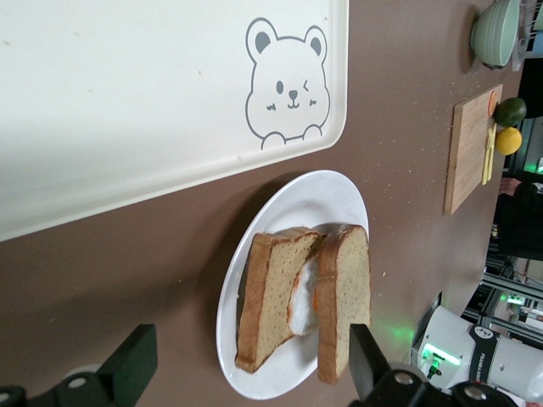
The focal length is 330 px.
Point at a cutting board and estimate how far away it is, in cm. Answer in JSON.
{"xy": [472, 122], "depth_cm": 69.6}
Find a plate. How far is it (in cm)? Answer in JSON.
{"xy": [321, 198], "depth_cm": 32.1}
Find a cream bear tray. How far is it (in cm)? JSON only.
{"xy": [132, 102], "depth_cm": 19.1}
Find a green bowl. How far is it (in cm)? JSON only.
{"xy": [495, 30], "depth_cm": 58.6}
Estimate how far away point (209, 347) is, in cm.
27.6
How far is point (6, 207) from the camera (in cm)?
15.7
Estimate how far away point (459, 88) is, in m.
0.636
